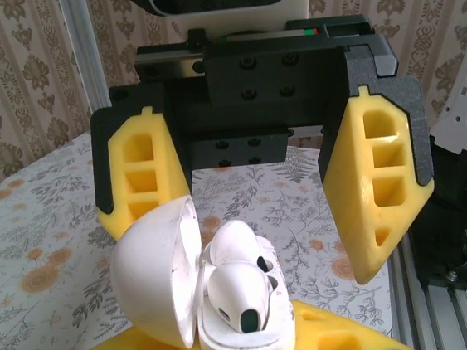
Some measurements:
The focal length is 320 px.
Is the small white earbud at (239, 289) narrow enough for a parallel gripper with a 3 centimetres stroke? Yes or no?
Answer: yes
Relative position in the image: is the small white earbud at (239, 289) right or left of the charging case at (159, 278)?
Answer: right
